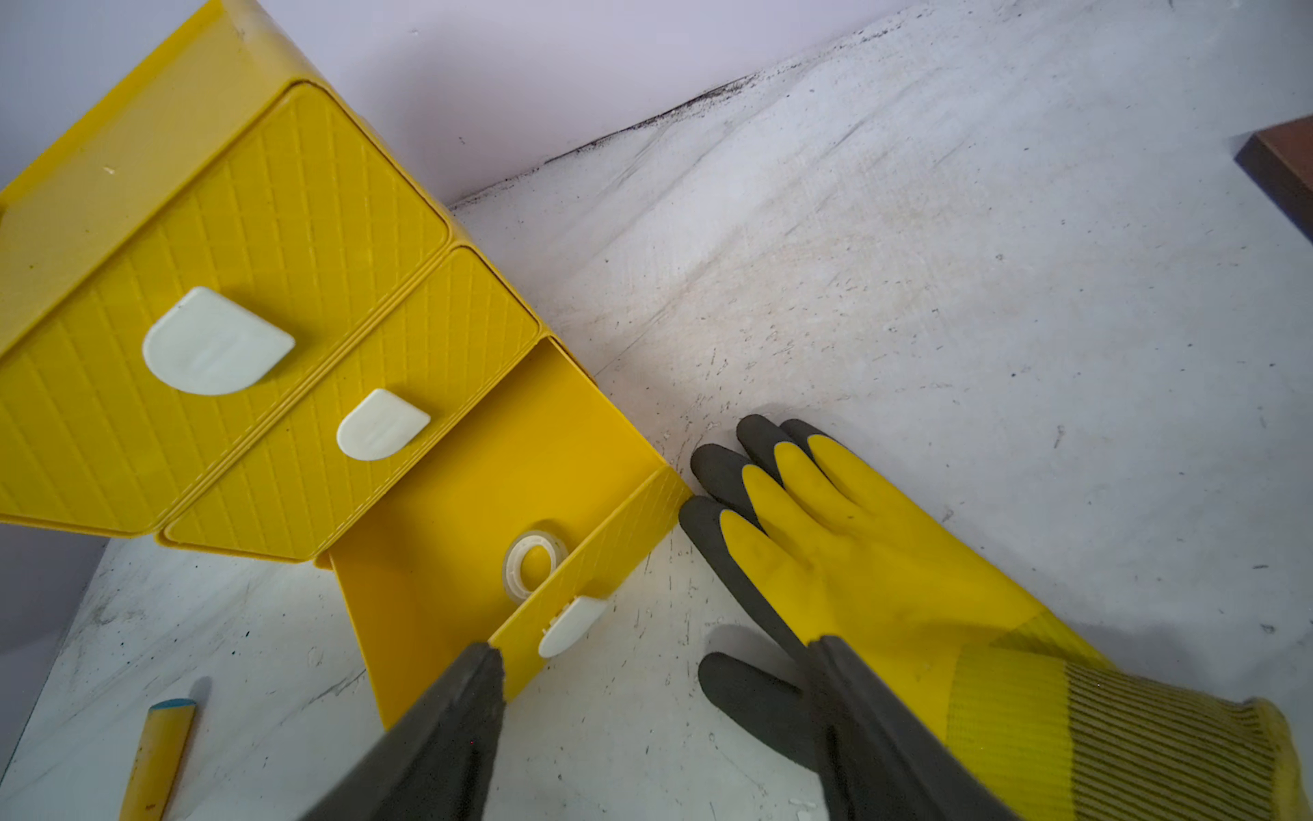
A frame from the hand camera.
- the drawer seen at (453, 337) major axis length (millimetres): 184
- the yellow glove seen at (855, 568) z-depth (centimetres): 21
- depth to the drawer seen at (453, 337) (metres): 0.24
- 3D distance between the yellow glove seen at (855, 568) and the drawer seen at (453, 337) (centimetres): 22
